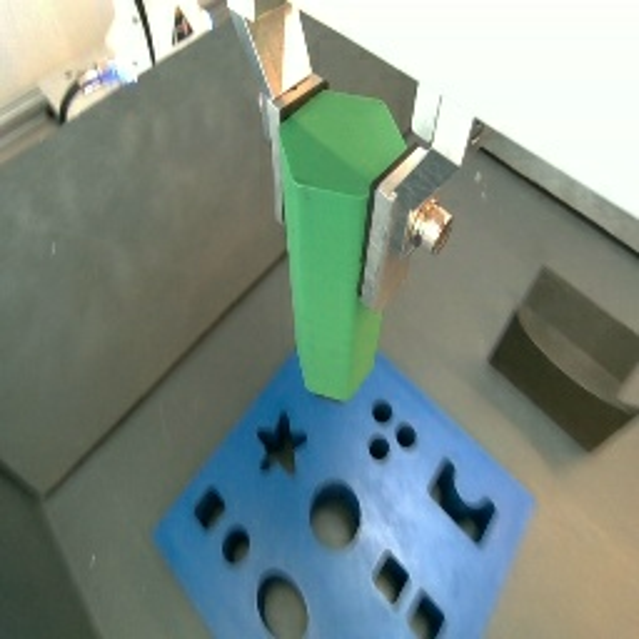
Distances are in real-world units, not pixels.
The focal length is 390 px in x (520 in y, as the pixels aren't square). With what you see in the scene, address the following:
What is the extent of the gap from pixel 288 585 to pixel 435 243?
0.305 meters

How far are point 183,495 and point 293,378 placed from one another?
0.411 feet

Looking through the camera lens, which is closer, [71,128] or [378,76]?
[71,128]

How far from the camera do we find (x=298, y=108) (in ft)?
0.450

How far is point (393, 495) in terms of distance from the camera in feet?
1.089

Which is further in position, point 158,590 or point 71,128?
point 158,590

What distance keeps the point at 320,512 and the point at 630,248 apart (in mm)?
480

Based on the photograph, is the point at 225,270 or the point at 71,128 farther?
the point at 225,270

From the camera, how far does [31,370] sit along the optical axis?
34.9cm

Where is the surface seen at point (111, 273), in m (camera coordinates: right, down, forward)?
(-0.200, -0.037, 0.387)

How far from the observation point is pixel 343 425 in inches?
14.15

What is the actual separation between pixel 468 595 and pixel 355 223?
0.903ft

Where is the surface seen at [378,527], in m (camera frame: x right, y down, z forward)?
(0.054, 0.127, 0.321)

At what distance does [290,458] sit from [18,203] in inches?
11.34

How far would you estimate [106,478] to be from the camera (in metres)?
0.392

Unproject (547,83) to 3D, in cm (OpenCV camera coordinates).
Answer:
(4.0, -3.0, 6.5)

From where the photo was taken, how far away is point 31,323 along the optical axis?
1.117 feet

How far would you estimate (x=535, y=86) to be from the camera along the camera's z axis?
0.218 feet

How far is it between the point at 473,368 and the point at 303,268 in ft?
1.167

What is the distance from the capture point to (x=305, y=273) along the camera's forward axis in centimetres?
13.9

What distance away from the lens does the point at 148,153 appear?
1.287ft

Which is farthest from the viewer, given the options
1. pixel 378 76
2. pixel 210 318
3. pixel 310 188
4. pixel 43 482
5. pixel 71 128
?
pixel 378 76

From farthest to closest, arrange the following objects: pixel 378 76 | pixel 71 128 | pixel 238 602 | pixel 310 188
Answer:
1. pixel 378 76
2. pixel 71 128
3. pixel 238 602
4. pixel 310 188
